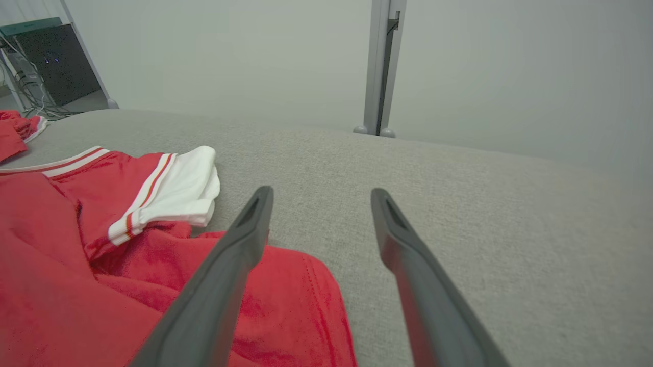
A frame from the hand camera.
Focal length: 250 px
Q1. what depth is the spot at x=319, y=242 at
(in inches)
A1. About 7.8 inches.

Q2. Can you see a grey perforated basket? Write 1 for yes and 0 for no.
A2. 0

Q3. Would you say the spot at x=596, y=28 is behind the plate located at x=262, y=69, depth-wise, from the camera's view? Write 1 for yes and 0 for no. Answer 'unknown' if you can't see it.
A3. unknown

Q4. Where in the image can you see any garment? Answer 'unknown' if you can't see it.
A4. x=101, y=265

